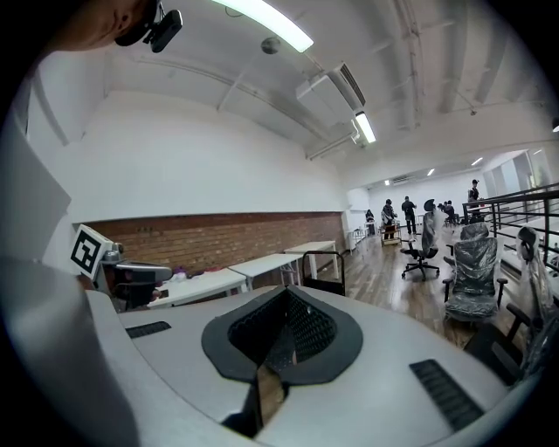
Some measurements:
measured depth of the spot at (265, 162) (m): 2.08
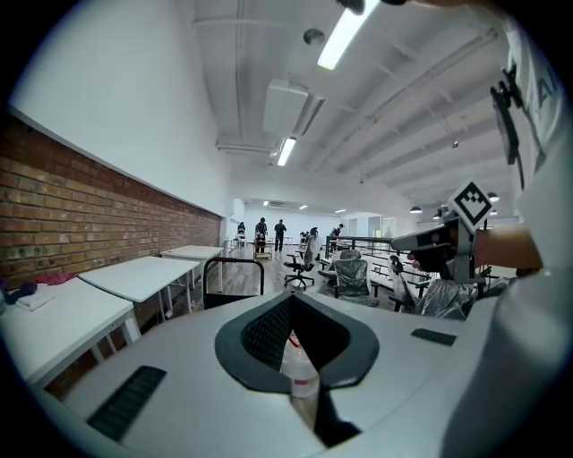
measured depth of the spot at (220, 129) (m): 2.29
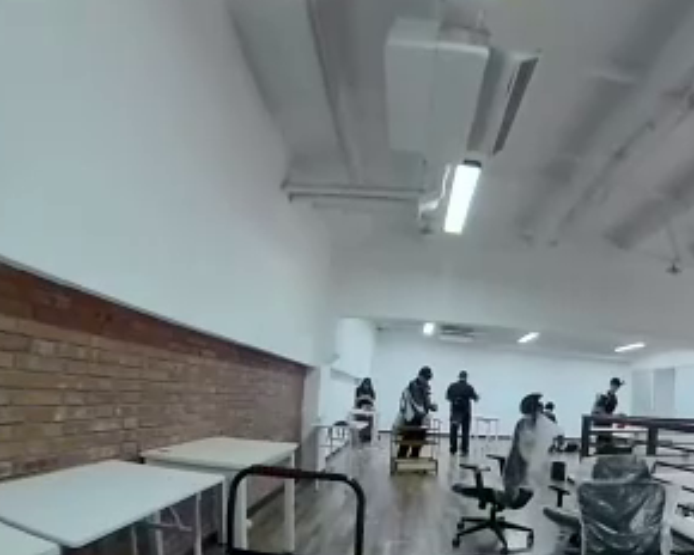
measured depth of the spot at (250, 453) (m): 1.90
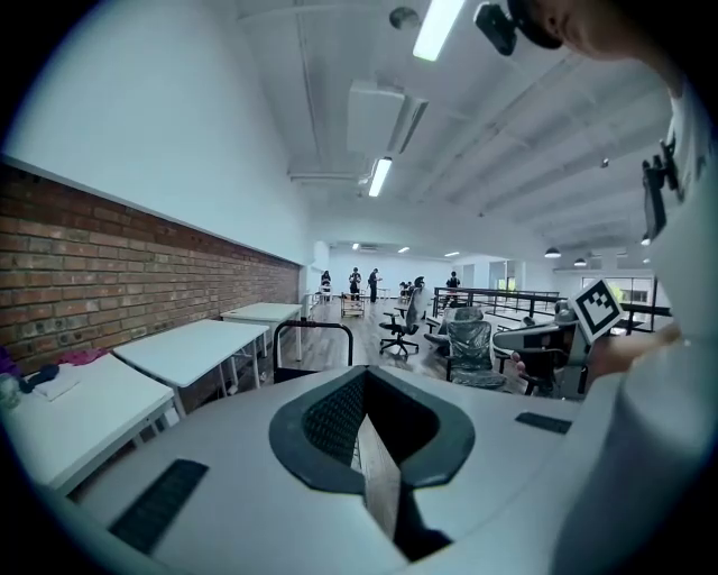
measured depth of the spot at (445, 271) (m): 5.02
